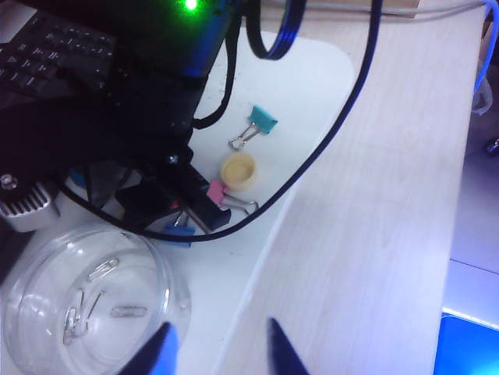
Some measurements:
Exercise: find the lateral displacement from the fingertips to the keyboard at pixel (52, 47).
Around 21.5 cm to the left.

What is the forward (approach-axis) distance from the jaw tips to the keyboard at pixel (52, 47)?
34.5 cm more.

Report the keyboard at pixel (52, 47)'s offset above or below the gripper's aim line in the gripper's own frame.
Should be 2.6 cm up.

